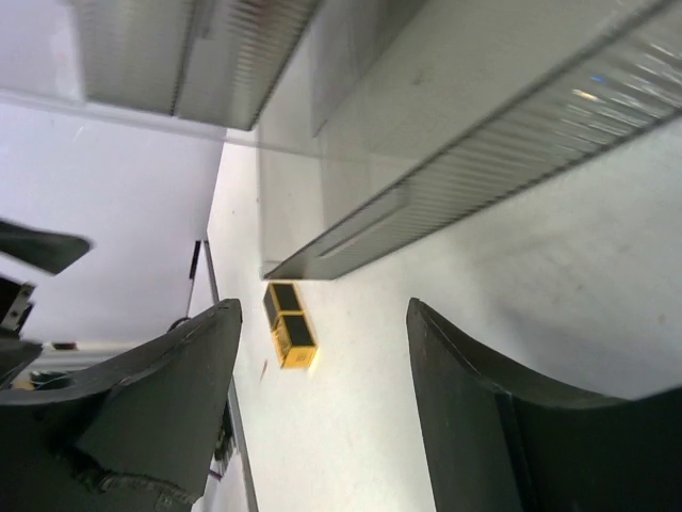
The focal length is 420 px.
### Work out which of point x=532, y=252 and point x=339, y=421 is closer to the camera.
point x=532, y=252

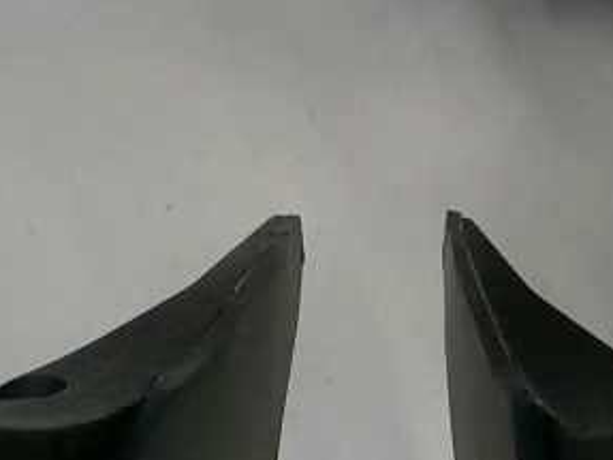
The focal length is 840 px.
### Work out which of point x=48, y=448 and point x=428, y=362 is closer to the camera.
point x=48, y=448

